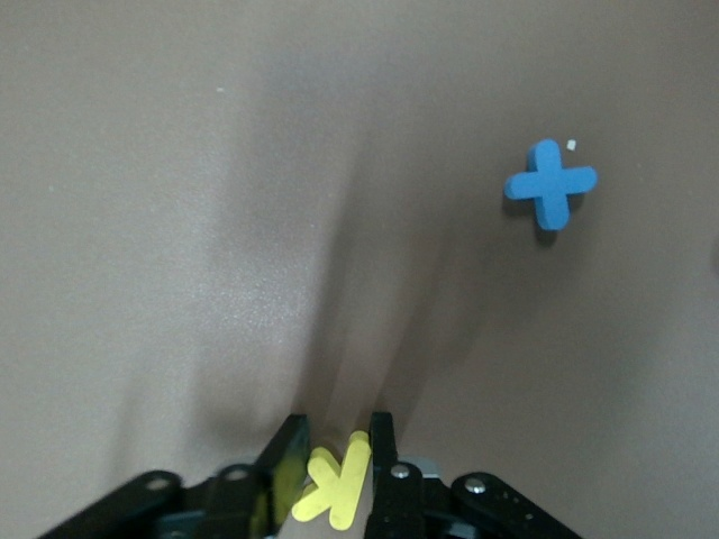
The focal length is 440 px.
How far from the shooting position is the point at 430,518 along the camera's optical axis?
0.346 ft

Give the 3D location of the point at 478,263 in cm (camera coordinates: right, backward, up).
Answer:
(4.2, -15.8, 0.4)

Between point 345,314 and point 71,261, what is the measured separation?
0.10m

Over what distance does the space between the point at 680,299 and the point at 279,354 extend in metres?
0.15

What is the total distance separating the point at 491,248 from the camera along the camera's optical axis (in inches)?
6.21

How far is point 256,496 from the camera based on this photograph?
0.350 feet

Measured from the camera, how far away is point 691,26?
156 millimetres

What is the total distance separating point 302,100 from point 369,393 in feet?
0.35

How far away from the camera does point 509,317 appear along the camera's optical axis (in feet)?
0.52

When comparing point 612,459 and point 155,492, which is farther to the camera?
point 612,459

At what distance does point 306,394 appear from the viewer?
0.519 ft

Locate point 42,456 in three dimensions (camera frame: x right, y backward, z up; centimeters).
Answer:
(-11.6, -15.6, -6.6)

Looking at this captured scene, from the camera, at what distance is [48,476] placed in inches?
6.15

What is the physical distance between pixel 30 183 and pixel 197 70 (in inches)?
2.74

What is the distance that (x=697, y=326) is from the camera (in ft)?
0.54

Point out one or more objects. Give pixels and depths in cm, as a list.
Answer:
- blue cross [549, 183]: 15.3 cm

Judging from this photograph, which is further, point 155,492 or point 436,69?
point 436,69
